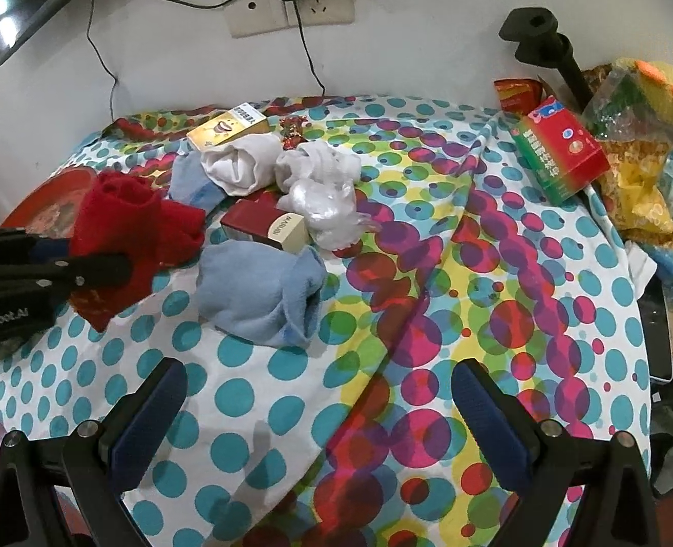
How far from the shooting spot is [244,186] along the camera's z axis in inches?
10.00

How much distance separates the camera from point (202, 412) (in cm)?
16.7

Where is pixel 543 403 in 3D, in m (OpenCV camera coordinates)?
(0.125, 0.077, 0.148)

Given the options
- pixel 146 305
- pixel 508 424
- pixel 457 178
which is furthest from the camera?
pixel 457 178

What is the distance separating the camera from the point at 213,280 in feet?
0.586

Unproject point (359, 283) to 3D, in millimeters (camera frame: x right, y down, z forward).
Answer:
(16, 7, 214)

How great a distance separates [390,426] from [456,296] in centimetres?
9.4

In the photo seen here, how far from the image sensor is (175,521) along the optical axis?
12.4 cm

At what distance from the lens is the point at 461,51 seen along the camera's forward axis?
30.8 centimetres

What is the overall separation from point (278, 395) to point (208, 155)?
21.1 centimetres

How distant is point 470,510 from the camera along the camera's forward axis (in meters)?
0.121

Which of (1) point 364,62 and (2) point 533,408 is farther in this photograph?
(1) point 364,62

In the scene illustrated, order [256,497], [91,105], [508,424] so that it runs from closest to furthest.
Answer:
[508,424], [256,497], [91,105]

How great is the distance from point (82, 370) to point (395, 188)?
31.0 cm

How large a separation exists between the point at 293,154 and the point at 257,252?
11.8 centimetres

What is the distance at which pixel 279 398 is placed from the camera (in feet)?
0.559

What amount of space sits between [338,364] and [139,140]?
1.621ft

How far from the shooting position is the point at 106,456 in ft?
0.171

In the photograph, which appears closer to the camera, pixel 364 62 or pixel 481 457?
pixel 481 457

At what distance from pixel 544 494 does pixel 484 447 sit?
3.4cm

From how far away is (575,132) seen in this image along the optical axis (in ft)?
0.683

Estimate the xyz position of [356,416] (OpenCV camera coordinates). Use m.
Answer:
(0.012, 0.078, 0.162)

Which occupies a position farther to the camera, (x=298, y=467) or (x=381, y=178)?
(x=381, y=178)
